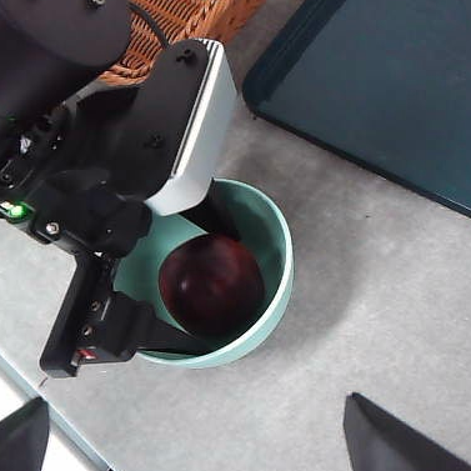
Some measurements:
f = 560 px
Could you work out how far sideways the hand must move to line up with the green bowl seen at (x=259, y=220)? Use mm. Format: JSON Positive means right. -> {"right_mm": 37}
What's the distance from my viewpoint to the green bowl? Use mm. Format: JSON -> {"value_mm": 334}
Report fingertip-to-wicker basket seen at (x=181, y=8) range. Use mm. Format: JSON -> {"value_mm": 432}
